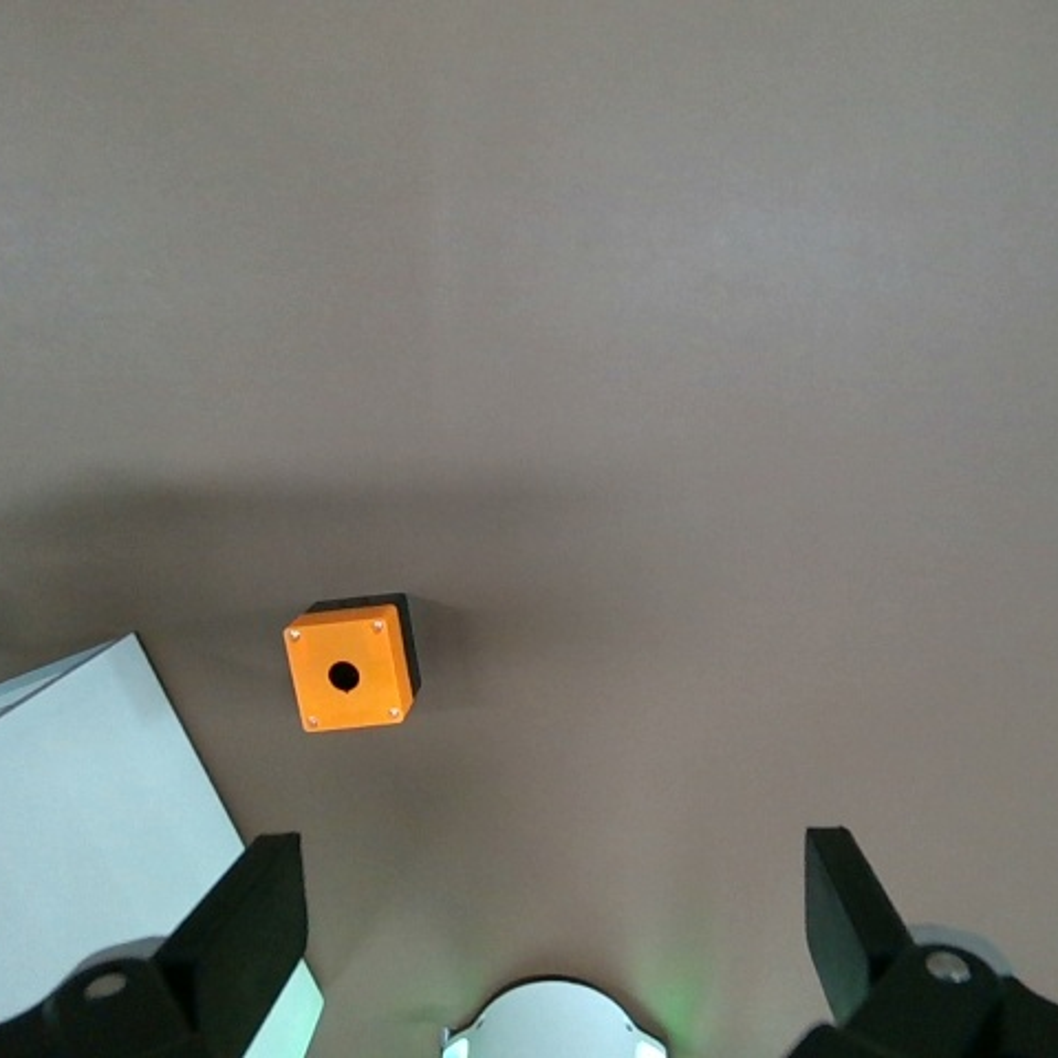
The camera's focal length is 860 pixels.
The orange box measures 8.3cm across.
